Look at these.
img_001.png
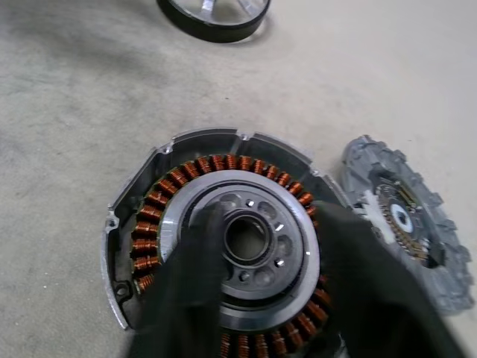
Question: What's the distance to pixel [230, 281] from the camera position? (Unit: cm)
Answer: 9.6 cm

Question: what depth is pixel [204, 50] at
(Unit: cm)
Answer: 17.8 cm

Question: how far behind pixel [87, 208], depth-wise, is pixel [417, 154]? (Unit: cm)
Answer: 7.9 cm

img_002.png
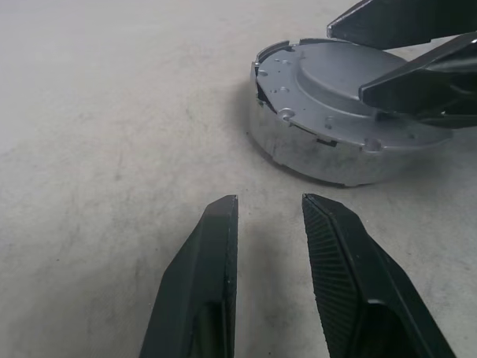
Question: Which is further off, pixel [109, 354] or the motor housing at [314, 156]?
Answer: the motor housing at [314, 156]

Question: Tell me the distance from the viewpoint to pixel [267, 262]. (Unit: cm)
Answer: 11.0 cm

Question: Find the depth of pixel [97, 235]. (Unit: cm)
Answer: 11.3 cm

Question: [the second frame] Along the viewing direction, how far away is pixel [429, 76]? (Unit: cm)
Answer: 9.3 cm

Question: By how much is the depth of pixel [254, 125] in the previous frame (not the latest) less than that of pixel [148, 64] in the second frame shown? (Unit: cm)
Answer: 3.5 cm

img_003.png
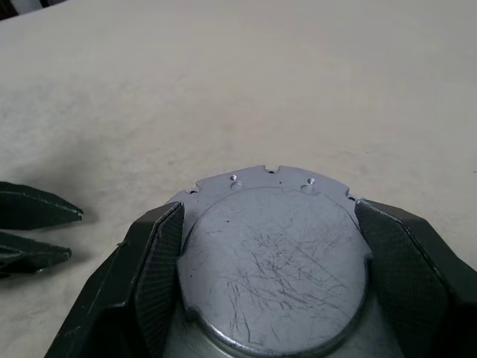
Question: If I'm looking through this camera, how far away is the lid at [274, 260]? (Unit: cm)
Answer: 8.7 cm

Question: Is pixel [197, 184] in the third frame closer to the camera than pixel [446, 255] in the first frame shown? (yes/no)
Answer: yes

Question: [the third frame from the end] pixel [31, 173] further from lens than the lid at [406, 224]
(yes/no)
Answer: no

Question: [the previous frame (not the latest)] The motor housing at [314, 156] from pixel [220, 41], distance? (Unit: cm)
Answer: 14.4 cm

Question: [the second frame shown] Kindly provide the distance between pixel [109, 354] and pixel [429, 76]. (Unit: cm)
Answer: 12.5 cm

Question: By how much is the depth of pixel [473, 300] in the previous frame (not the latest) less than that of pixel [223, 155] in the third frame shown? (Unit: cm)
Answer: 8.0 cm

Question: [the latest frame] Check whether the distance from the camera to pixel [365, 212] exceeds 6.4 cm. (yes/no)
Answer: yes

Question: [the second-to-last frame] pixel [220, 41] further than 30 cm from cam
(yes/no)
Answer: no

